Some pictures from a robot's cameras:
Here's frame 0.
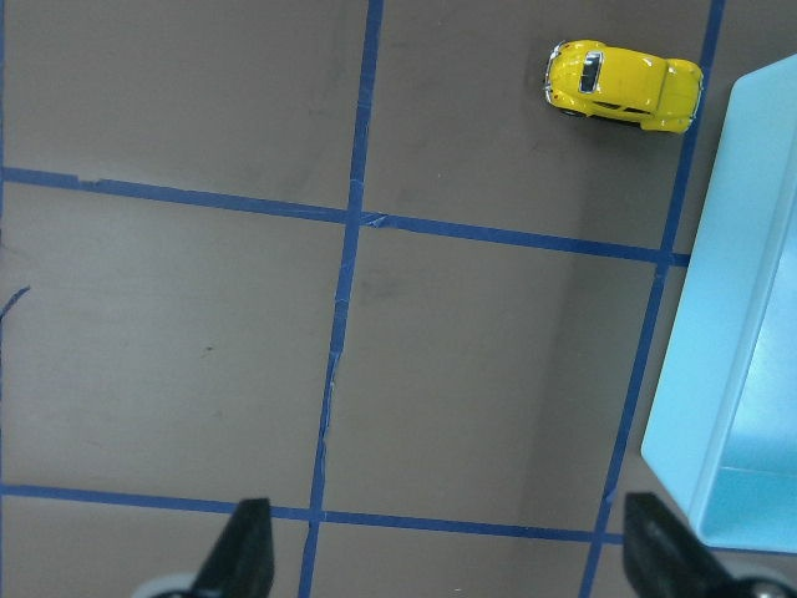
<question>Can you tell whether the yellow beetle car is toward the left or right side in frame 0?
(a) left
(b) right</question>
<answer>b</answer>
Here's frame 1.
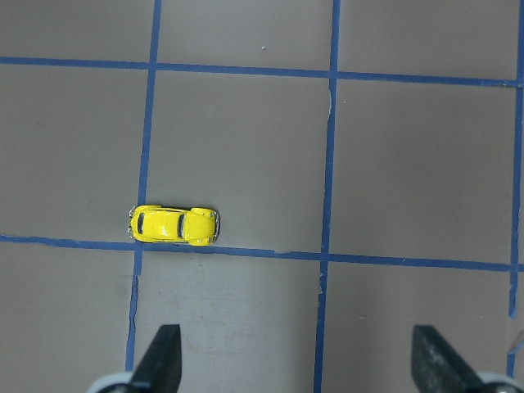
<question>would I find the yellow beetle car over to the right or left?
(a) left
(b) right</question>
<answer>a</answer>
